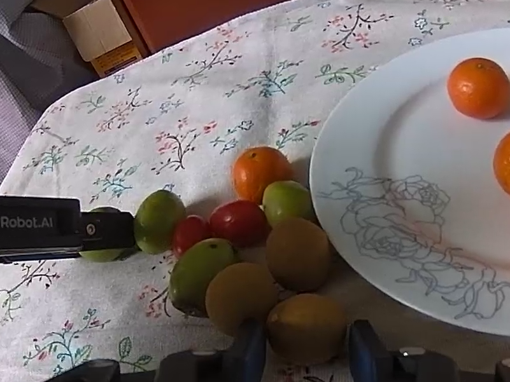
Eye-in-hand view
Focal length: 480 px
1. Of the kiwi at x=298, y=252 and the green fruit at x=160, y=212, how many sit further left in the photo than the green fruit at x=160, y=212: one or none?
None
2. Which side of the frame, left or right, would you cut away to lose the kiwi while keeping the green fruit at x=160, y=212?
Right
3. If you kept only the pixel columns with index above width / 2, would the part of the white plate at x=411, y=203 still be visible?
Yes
